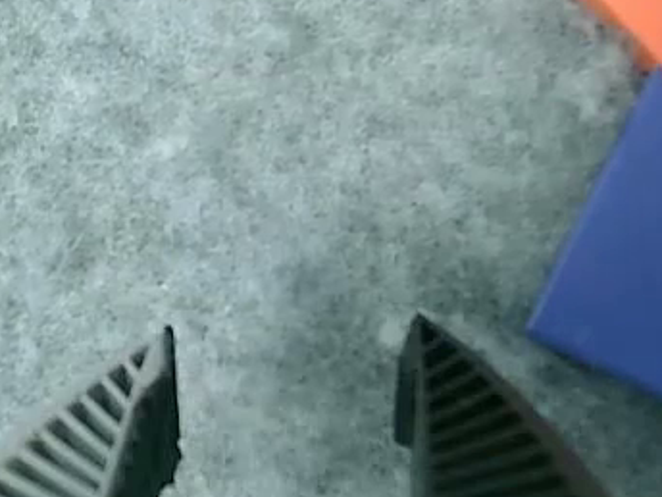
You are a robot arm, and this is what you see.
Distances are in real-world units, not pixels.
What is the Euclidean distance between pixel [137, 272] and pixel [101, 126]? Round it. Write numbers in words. three centimetres
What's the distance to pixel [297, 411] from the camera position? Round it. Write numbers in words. fifteen centimetres
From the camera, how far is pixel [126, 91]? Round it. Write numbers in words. sixteen centimetres
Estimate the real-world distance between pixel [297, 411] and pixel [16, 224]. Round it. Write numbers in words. six centimetres
